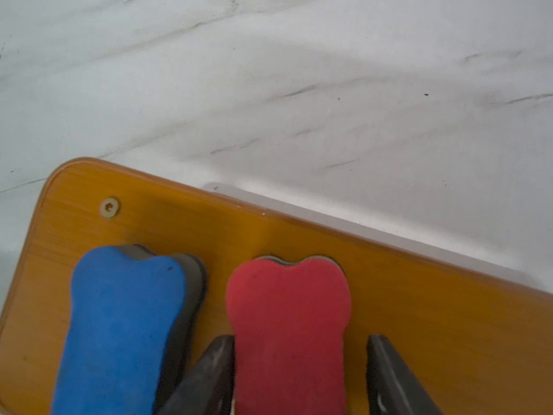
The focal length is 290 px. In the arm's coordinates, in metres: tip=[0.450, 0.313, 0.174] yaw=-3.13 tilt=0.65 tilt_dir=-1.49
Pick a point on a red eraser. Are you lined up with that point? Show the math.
Red eraser: at (290, 308)
Where the gripper would land if lowered vertically: (302, 352)
Gap right in the picture ≈ -0.003 m
Gap up in the picture ≈ 0.016 m
Picture right, in the arm's axes = (cos(yaw), sin(yaw)) = (cos(-3.13), sin(-3.13)) = (-1.000, -0.012)
Picture up, in the arm's axes = (-sin(yaw), cos(yaw)) = (0.012, -1.000)
Move = gap right · picture right + gap up · picture up = -0.003 · (-1.000, -0.012) + 0.016 · (0.012, -1.000) = (0.003, -0.016) m
Goal = tip + move = (0.450, 0.313) + (0.003, -0.016) = (0.453, 0.297) m
Distance to move = √(0.003² + (-0.016)²) = 0.016 m
Lined up (within 0.02 m)? 0.016 < 0.02, so yes
